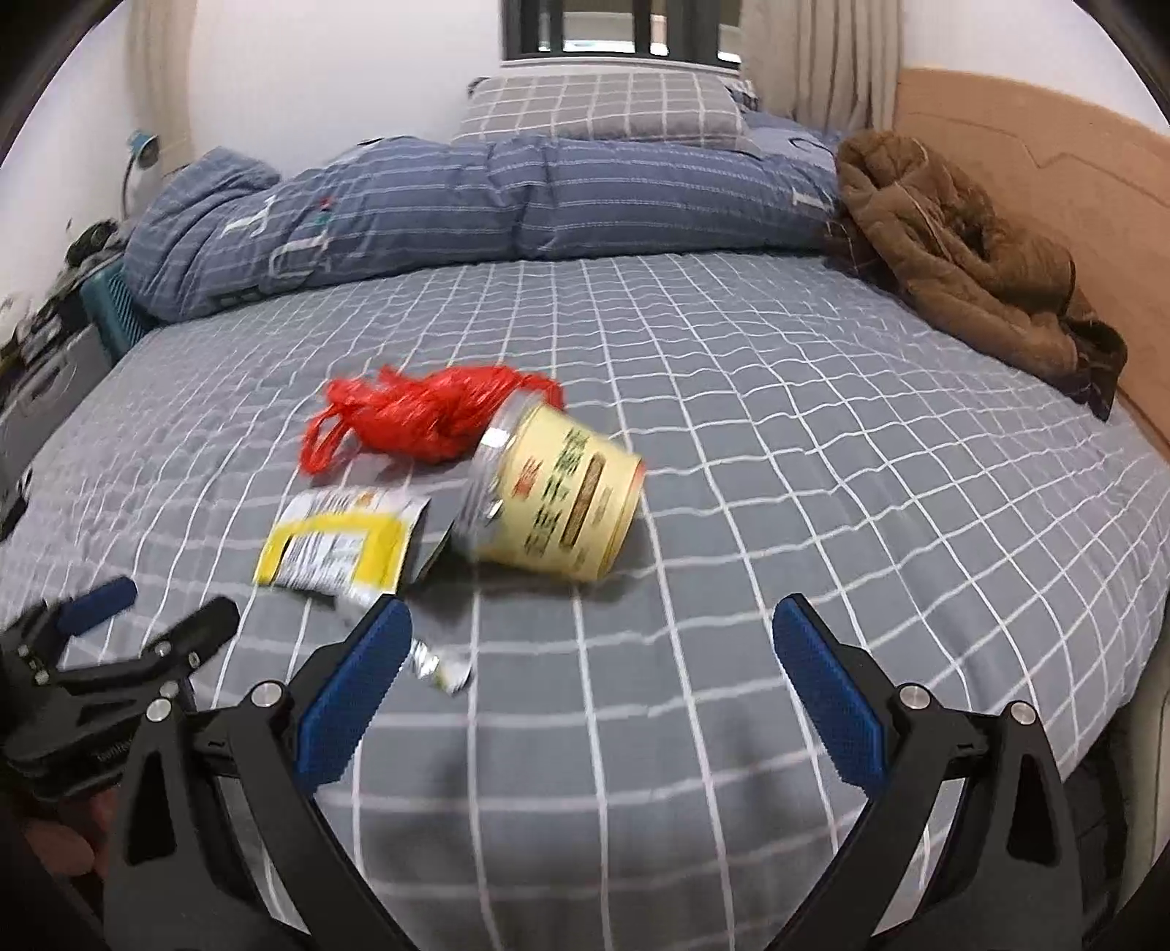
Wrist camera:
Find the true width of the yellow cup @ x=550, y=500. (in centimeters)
7.1 cm.

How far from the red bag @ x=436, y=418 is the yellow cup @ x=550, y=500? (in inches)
4.6 in.

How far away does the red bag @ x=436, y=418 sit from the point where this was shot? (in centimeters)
25.9 cm.

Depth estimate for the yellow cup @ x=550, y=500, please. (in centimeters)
18.3 cm.

